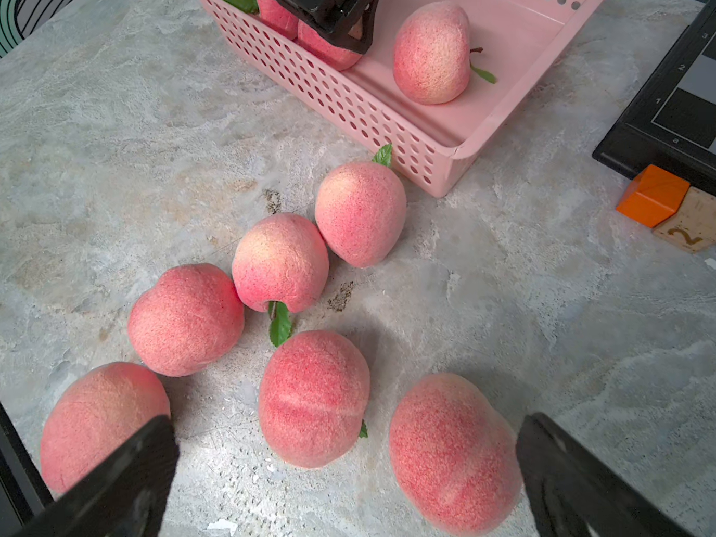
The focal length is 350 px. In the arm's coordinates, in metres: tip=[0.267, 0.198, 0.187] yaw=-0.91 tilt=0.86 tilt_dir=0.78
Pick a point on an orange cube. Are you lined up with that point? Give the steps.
Orange cube: pixel (654, 195)
Where the gripper would land if lowered vertically: (372, 405)
Error right in the picture ≈ 0.216 m
Error up in the picture ≈ 0.138 m
Picture right, in the arm's axes = (cos(yaw), sin(yaw)) = (cos(-0.91), sin(-0.91)) = (0.614, -0.790)
Picture up, in the arm's axes = (-sin(yaw), cos(yaw)) = (0.790, 0.614)
Move = error right × picture right + error up × picture up = 0.216 × (0.614, -0.790) + 0.138 × (0.790, 0.614) = (0.242, -0.086) m
New position = tip + move = (0.267, 0.198) + (0.242, -0.086) = (0.509, 0.112) m
Length of the move = √(0.242² + (-0.086)²) = 0.257 m
Lined up (within 0.02 m)? 0.257 ≥ 0.02, so no
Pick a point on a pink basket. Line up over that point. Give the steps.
Pink basket: pixel (454, 162)
Where the gripper would land if lowered vertically: (372, 405)
Error right in the picture ≈ 0.066 m
Error up in the picture ≈ 0.151 m
Picture right, in the arm's axes = (cos(yaw), sin(yaw)) = (cos(-0.91), sin(-0.91)) = (0.614, -0.790)
Picture up, in the arm's axes = (-sin(yaw), cos(yaw)) = (0.790, 0.614)
Move = error right × picture right + error up × picture up = 0.066 × (0.614, -0.790) + 0.151 × (0.790, 0.614) = (0.160, 0.041) m
New position = tip + move = (0.267, 0.198) + (0.160, 0.041) = (0.427, 0.239) m
Length of the move = √(0.160² + 0.041²) = 0.165 m
Lined up already (within 0.02 m)? 0.165 ≥ 0.02, so no
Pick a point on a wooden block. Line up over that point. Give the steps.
Wooden block: pixel (694, 219)
Where the gripper would land if lowered vertically: (372, 405)
Error right in the picture ≈ 0.237 m
Error up in the picture ≈ 0.119 m
Picture right, in the arm's axes = (cos(yaw), sin(yaw)) = (cos(-0.91), sin(-0.91)) = (0.614, -0.790)
Picture up, in the arm's axes = (-sin(yaw), cos(yaw)) = (0.790, 0.614)
Move = error right × picture right + error up × picture up = 0.237 × (0.614, -0.790) + 0.119 × (0.790, 0.614) = (0.240, -0.114) m
New position = tip + move = (0.267, 0.198) + (0.240, -0.114) = (0.507, 0.084) m
Length of the move = √(0.240² + (-0.114)²) = 0.266 m
Lined up already (within 0.02 m)? 0.266 ≥ 0.02, so no
